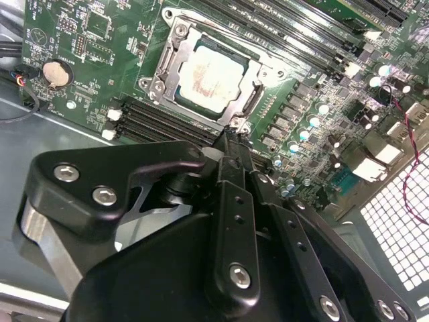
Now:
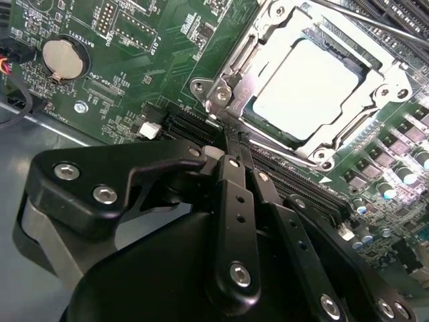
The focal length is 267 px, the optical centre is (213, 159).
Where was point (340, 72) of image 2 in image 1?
[230, 63]
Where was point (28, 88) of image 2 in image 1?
[36, 95]
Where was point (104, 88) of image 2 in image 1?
[85, 90]
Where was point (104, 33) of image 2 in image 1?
[80, 55]
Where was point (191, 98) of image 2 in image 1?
[141, 91]
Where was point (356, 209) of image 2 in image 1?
[274, 163]
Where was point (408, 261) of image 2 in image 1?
[323, 201]
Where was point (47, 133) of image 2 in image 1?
[50, 124]
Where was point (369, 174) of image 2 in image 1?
[274, 134]
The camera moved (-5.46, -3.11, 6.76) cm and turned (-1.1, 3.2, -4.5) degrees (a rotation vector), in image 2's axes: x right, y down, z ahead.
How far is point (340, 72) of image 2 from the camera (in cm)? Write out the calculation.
In image 1: (230, 63)
Lens distortion: small
Corrected for the turn = (230, 63) rotated by (1.1, -3.2, 4.5) degrees = (223, 59)
Shift in x = 223 - 340 = -117 px
Pixels from centre = 223 - 213 = 10 px
Depth = (focal length · move right - pixels from centre · move ahead) / shift = (267 · (-5.46) - 10 · 6.76) / (-117) = (-1457.82 - 67.6) / (-117) = -1525.42 / (-117) = 13.0 cm
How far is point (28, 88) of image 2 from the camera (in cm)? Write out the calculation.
In image 1: (36, 95)
Lens distortion: small
Corrected for the turn = (36, 95) rotated by (1.1, -3.2, 4.5) degrees = (19, 72)
Shift in y = 72 - 88 = -16 px
Pixels from centre = 72 - 159 = -87 px
Depth = (focal length · move down - pixels from centre · move ahead) / shift = (267 · (-3.11) - (-87) · 6.76) / (-16) = (-830.37 - (-588.12)) / (-16) = -242.25 / (-16) = 15.1 cm
